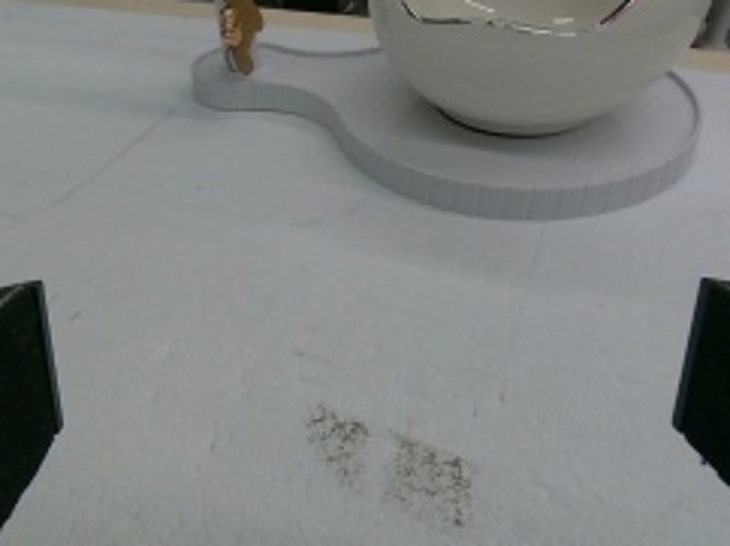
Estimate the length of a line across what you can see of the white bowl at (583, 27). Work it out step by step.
True span ≈ 12.2 cm
Edges: (375, 27), (698, 27)
Span in pixels = 698 - 375 = 323 px
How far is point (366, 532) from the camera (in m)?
0.170
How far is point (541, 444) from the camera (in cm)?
18.6
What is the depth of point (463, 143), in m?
0.286
